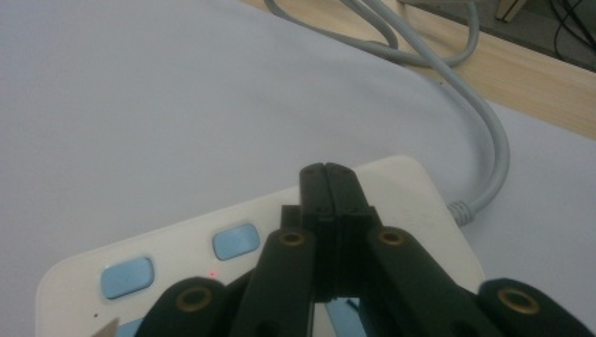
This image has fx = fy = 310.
If the image were rotated a full 360 degrees, which side would the blue switch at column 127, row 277 be on, right or left?
Options: right | left
left
If you were aiming the camera, would you swing it right or left to put the blue switch dead centre?
Options: right | left
left
